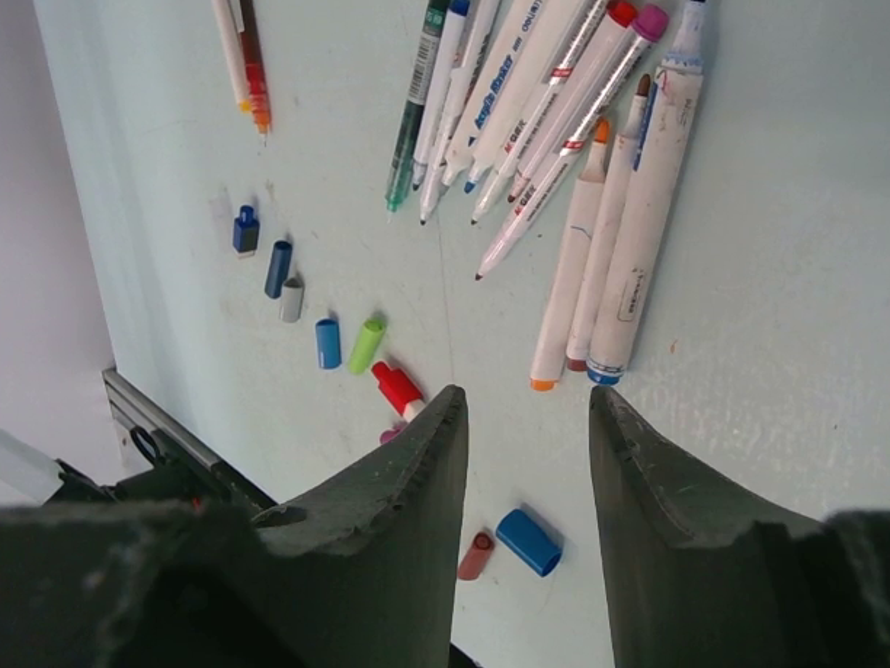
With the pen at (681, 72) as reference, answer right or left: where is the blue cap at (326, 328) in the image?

Left.

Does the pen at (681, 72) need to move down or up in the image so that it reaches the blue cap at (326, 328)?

Down.

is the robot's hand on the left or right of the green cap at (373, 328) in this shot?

Right.

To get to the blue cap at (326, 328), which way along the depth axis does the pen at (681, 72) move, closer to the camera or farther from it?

Farther.

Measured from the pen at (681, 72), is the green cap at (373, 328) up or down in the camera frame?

Down.

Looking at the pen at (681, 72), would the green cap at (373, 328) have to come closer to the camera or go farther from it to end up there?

Closer.

